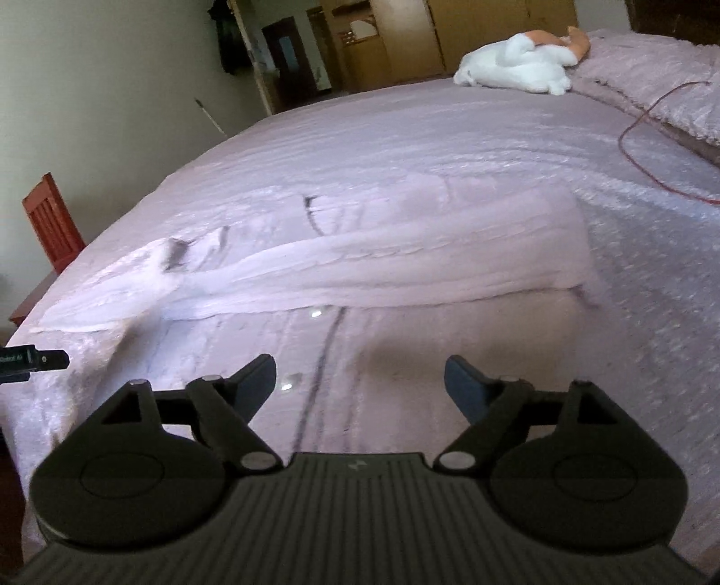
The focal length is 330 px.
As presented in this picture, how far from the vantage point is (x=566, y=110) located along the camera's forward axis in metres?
0.560

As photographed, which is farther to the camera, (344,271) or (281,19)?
(281,19)

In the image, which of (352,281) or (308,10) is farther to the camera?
(308,10)

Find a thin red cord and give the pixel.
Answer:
[620,145]

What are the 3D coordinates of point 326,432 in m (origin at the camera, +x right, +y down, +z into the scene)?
(-0.020, 0.091, 0.186)

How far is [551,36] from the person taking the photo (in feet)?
2.273

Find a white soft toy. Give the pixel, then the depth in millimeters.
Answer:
[518, 63], 740 millimeters

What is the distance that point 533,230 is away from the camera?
277 millimetres

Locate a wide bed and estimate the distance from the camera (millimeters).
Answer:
(450, 135), 543 millimeters

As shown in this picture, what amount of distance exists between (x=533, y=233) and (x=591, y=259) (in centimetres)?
6.3

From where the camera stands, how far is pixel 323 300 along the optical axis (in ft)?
0.922

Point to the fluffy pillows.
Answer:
(666, 77)

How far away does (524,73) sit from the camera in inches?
29.23

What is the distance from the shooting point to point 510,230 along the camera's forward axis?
11.27 inches

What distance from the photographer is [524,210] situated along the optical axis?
0.305 meters

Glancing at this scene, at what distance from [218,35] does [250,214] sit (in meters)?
2.960

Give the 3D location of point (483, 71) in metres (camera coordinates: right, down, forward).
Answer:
(0.407, -0.689, 0.884)

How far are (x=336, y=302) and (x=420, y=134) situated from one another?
45.0cm

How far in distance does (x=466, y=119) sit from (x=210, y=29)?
9.842 ft

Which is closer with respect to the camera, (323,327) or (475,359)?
(475,359)

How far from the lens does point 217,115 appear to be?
242.3 cm
